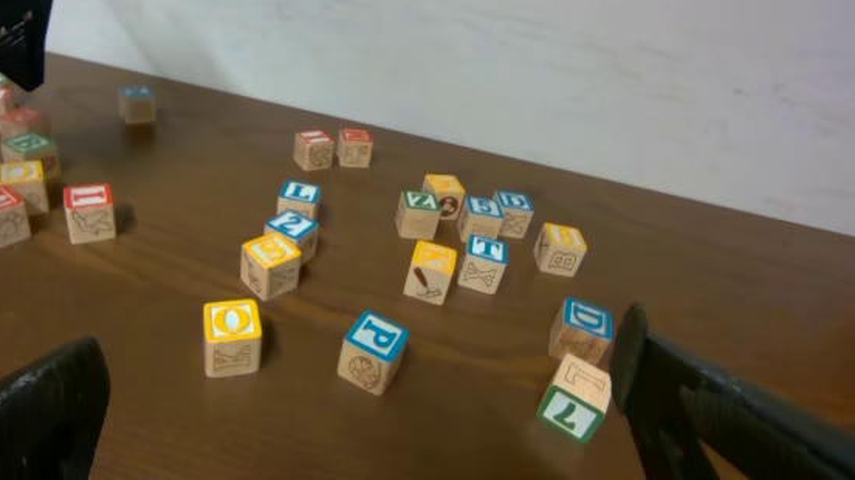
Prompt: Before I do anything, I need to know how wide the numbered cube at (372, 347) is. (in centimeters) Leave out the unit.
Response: 3.3

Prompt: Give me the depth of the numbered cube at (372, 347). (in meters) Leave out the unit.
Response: 0.278

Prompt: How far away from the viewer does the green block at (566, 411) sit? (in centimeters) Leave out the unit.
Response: 28.4

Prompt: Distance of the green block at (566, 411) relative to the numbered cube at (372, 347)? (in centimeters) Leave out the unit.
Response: 11.7

